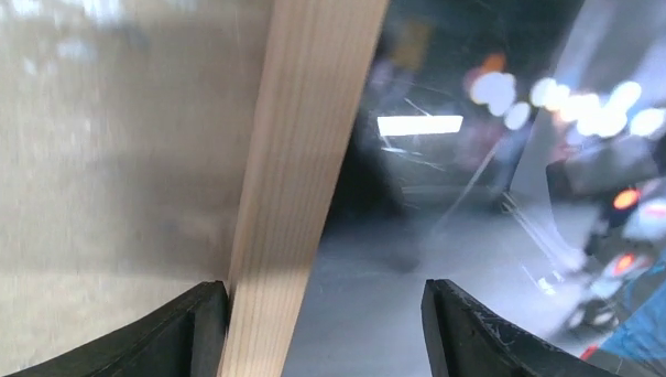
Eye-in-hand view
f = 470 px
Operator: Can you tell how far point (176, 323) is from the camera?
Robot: 10.5 centimeters.
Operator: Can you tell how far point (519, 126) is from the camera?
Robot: 13.4 centimeters.
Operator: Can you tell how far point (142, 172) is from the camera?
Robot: 12.2 centimeters.
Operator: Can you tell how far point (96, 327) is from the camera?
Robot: 14.8 centimeters.
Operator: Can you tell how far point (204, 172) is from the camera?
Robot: 12.5 centimeters.
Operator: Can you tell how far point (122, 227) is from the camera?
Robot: 12.9 centimeters.
